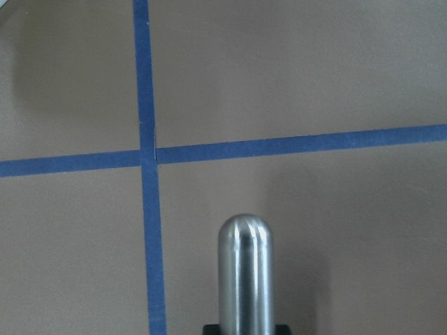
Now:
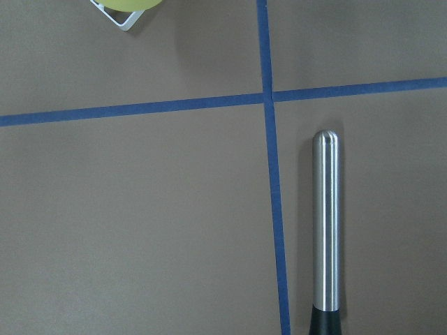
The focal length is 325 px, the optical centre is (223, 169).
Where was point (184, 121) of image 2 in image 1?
[15, 192]
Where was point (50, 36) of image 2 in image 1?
out of view
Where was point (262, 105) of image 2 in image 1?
[138, 168]
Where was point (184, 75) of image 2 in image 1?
[20, 123]
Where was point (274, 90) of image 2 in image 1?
[157, 146]
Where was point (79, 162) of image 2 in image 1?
out of view
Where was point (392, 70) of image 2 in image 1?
[350, 114]
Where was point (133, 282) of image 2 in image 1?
out of view
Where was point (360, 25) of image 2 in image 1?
[291, 48]
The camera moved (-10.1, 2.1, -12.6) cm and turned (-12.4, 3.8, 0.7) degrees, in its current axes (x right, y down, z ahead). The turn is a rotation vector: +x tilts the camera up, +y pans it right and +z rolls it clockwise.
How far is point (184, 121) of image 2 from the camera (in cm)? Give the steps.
Match in image 1: (15, 192)
Lens distortion: small
Without the rotation = (15, 192) rotated by (12.4, -3.8, -0.7) degrees = (-19, 124)
Shift in x = -19 - 184 = -203 px
Pixels from centre = -19 - 223 = -242 px
Depth = (focal length × move right - pixels from centre × move ahead) / shift = (325 × (-10.1) - (-242) × (-12.6)) / (-203) = (-3282.5 - 3049.2) / (-203) = -6331.7 / (-203) = 31.2 cm
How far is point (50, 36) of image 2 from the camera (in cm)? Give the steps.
Match in image 1: out of view, so can't triangulate
Depth ≈ 29.9 cm
